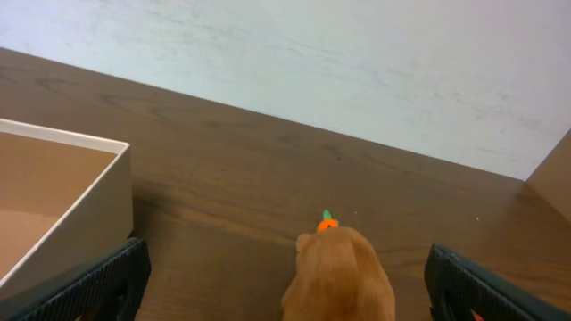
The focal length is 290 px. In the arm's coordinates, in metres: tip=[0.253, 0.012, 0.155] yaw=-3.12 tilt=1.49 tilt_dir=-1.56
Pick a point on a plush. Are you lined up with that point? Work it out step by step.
Plush: pixel (340, 290)
Where the gripper would land if it went straight down: below the picture
Offset right in the picture ≈ 0.052 m
Offset up in the picture ≈ 0.055 m
Picture right, in the arm's axes = (cos(yaw), sin(yaw)) = (cos(-3.12), sin(-3.12)) = (-1.000, -0.022)
Picture up, in the arm's axes = (-sin(yaw), cos(yaw)) = (0.022, -1.000)
Move = offset right × picture right + offset up × picture up = 0.052 × (-1.000, -0.022) + 0.055 × (0.022, -1.000) = (-0.051, -0.056) m
New position = tip + move = (0.253, 0.012) + (-0.051, -0.056) = (0.202, -0.044) m
Length of the move = √((-0.051)² + (-0.056)²) = 0.076 m
Lined up (within 0.02 m)? 0.076 ≥ 0.02, so no
